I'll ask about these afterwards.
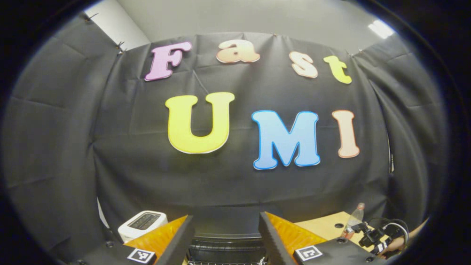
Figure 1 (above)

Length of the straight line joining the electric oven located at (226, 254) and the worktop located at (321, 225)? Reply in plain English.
That's roughly 53.4 cm.

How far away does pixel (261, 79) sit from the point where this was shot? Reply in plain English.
Somewhere near 76.6 cm.

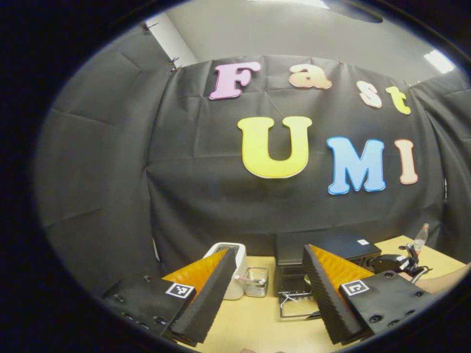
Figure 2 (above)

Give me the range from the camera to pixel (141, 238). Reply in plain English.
That's 62.3 cm.

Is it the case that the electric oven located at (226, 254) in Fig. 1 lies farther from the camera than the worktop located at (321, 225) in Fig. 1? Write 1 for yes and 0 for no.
0

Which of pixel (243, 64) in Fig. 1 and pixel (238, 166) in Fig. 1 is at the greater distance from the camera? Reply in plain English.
My answer is pixel (243, 64) in Fig. 1.

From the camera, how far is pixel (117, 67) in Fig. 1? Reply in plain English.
74.6 cm, roughly.

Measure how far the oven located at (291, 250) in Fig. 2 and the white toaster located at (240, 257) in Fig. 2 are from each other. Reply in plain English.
~17.2 cm

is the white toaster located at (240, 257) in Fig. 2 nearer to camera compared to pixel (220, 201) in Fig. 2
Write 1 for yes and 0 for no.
1

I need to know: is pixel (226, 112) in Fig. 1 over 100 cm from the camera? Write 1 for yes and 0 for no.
0

